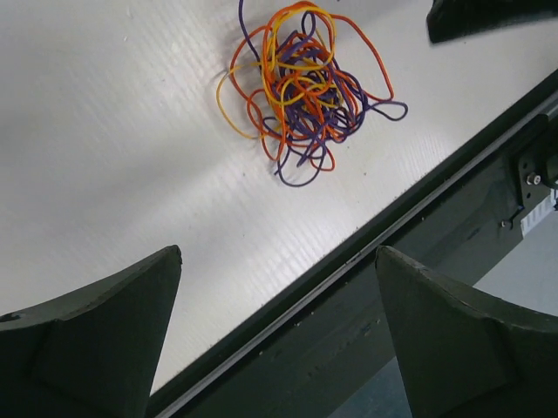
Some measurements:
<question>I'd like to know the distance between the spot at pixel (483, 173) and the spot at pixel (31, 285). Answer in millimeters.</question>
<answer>383 millimeters</answer>
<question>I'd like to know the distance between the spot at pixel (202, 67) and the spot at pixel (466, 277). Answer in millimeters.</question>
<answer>347 millimeters</answer>
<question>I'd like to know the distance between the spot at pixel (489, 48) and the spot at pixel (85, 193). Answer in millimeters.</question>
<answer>330 millimeters</answer>
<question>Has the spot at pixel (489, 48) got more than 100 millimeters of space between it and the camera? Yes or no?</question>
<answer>yes</answer>
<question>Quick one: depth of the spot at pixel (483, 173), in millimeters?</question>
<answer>334 millimeters</answer>
